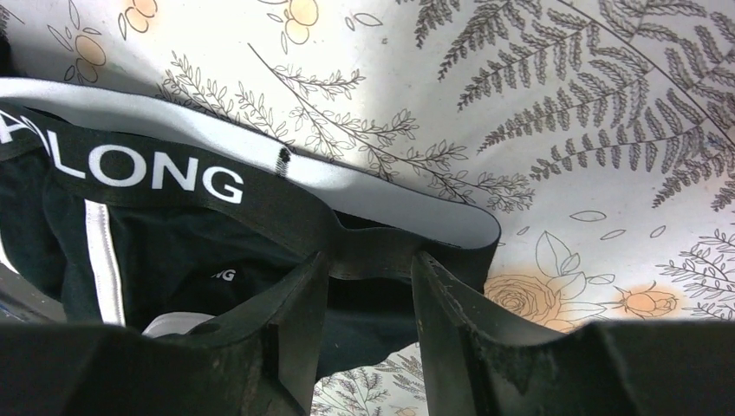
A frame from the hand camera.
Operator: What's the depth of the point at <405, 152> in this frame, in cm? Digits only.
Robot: 14.6
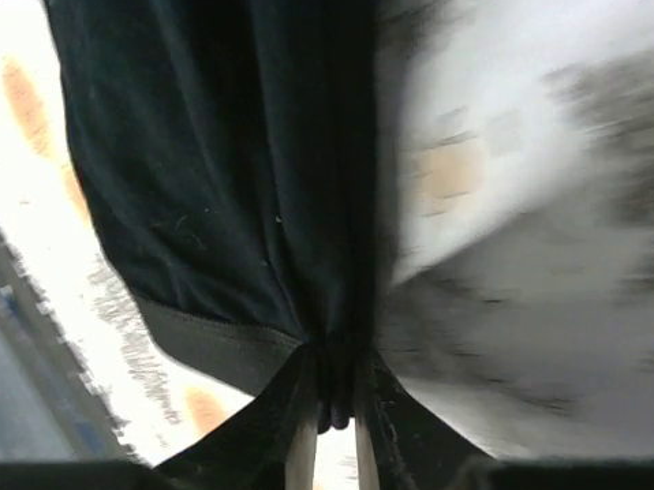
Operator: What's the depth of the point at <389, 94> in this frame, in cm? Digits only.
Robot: 11.5
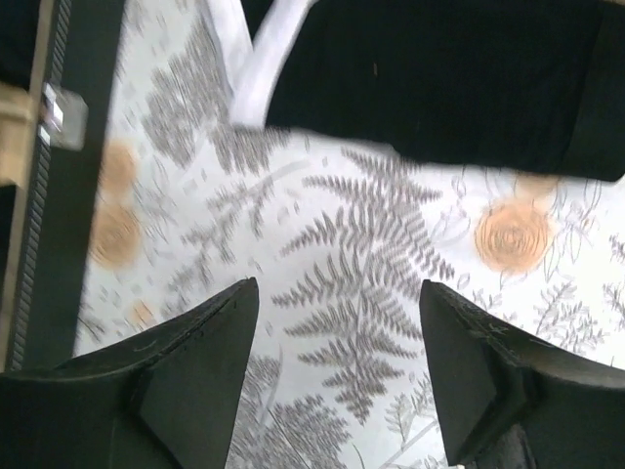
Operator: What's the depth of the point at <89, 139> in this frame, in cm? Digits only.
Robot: 25.0
